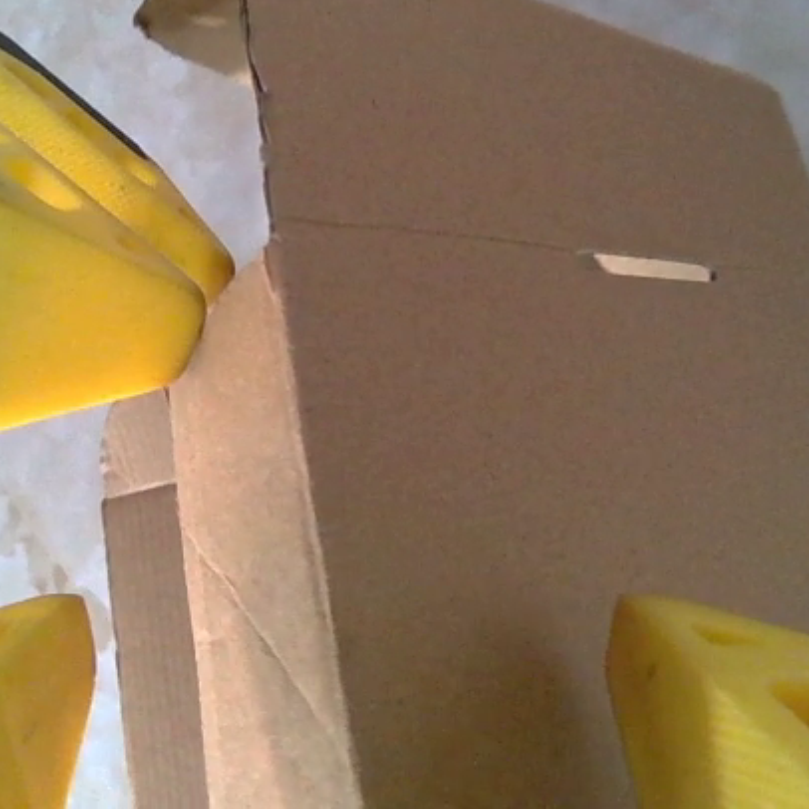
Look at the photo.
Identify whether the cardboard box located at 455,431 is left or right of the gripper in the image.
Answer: Right.
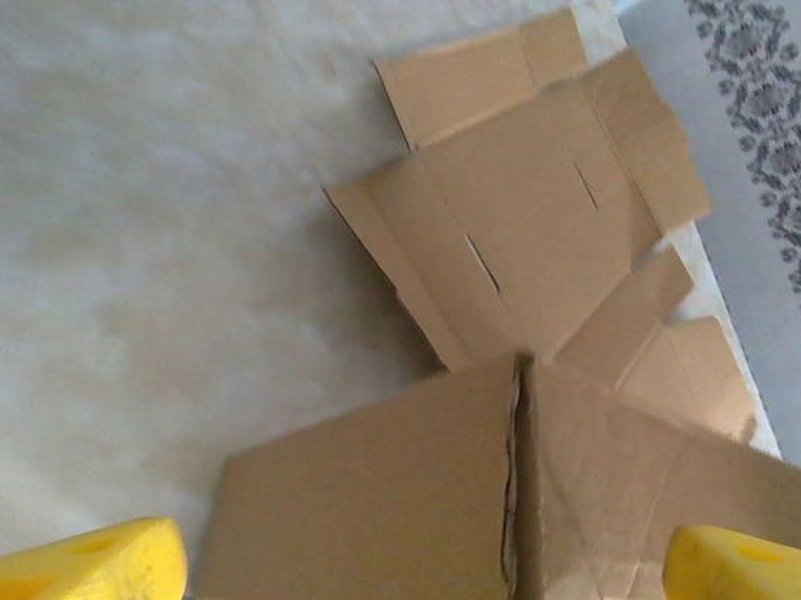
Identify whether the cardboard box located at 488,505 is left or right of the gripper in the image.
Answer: Right.
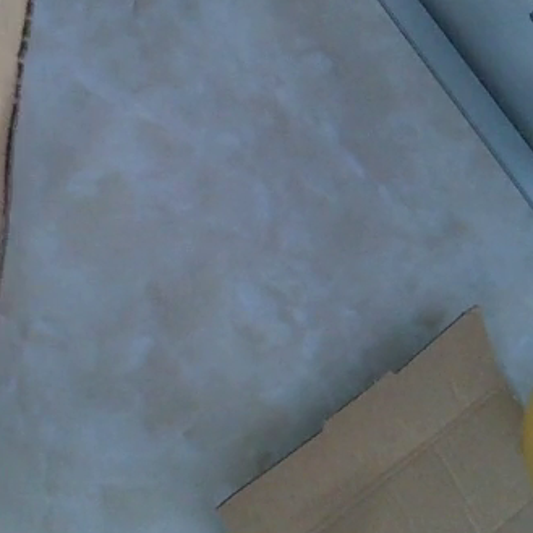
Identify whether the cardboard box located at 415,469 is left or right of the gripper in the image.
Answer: Right.
